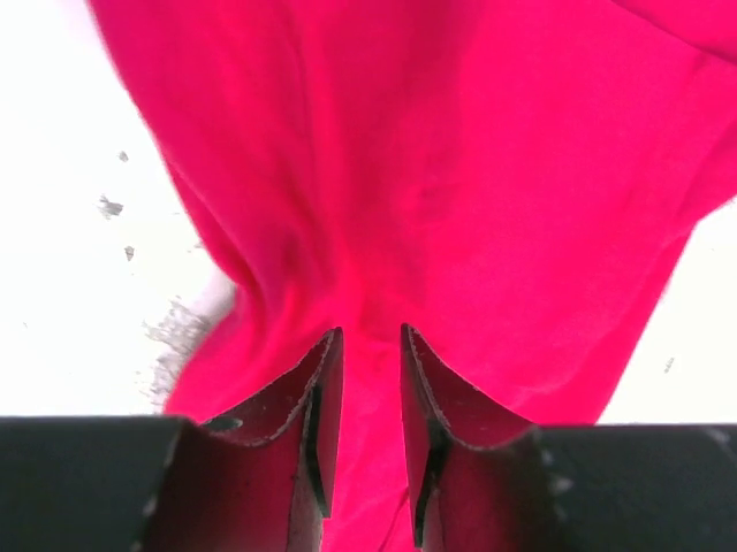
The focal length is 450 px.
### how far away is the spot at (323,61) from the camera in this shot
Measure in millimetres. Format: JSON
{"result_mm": 140}

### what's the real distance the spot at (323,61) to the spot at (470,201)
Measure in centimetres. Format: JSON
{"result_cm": 7.4}

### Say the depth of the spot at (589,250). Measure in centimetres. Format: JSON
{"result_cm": 19.7}

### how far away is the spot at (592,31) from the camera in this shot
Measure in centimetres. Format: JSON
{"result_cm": 15.4}

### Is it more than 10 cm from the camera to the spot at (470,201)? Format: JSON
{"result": true}

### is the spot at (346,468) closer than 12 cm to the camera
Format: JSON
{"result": false}

